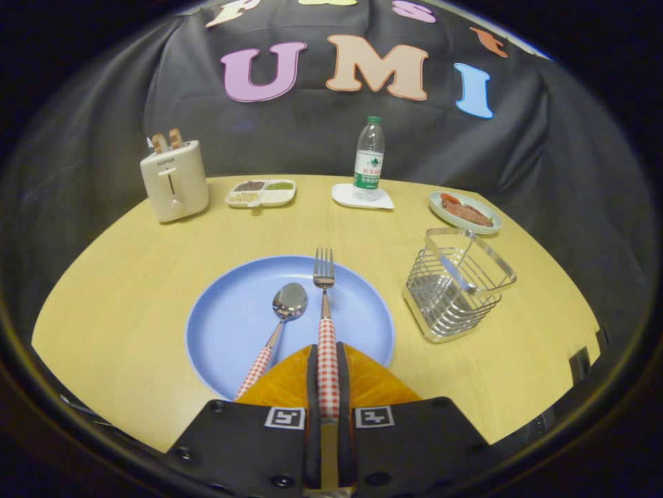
<question>Looking at this photo, what's the depth of point (364, 388) in cm?</question>
<answer>8.5 cm.</answer>
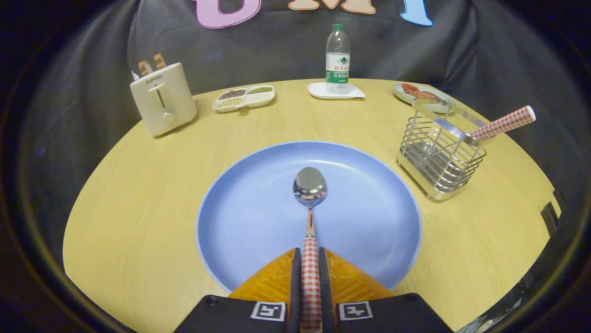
<question>Looking at this photo, what's the depth of point (270, 31) in cm?</question>
<answer>54.2 cm.</answer>
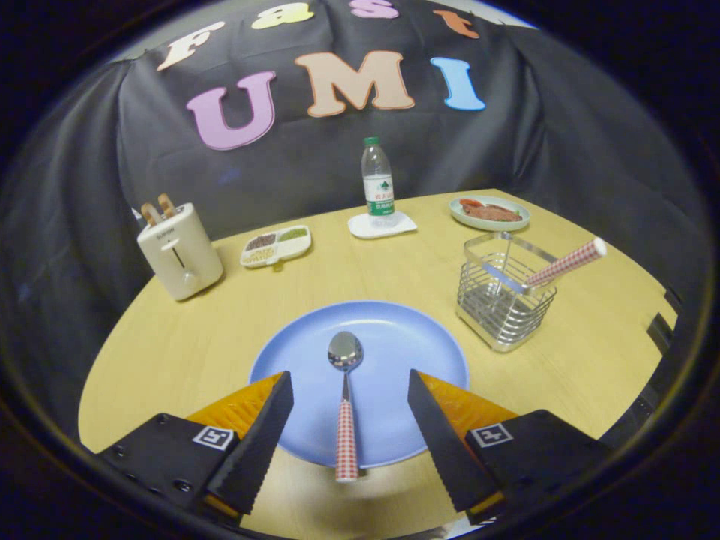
<question>Looking at this photo, what's the depth of point (247, 177) in cm?</question>
<answer>66.6 cm.</answer>
